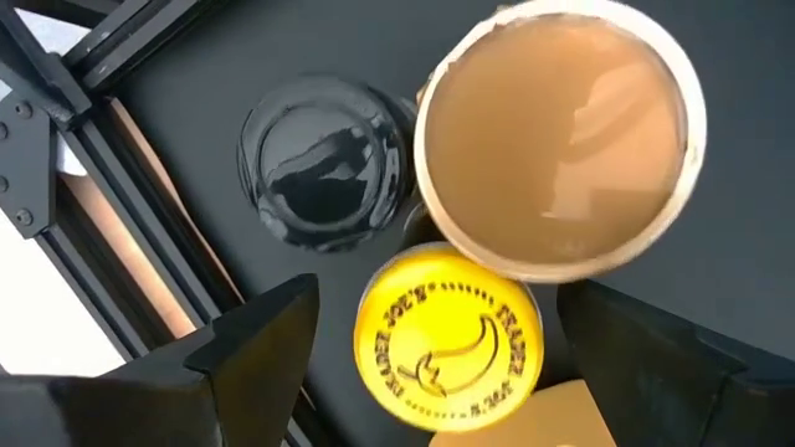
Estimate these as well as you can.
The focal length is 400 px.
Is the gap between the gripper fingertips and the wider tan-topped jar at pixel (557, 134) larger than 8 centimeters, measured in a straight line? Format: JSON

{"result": false}

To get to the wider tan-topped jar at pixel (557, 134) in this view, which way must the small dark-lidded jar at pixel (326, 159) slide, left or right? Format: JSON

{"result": "right"}

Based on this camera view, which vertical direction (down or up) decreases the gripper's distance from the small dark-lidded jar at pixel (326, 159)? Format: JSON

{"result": "up"}

